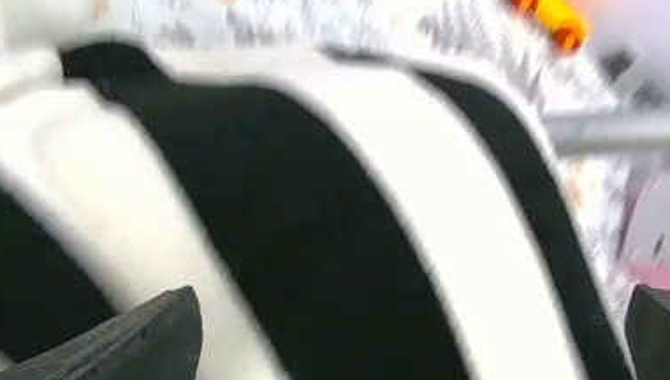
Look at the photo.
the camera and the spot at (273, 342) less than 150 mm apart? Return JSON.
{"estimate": false}
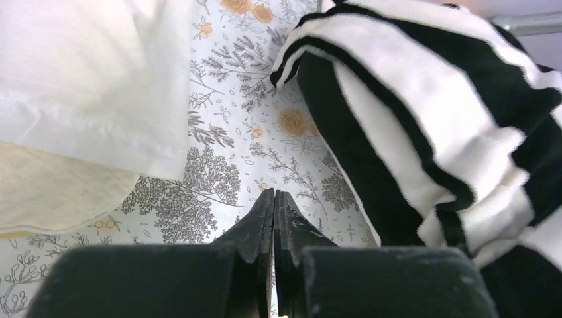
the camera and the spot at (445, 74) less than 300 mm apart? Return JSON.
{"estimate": true}
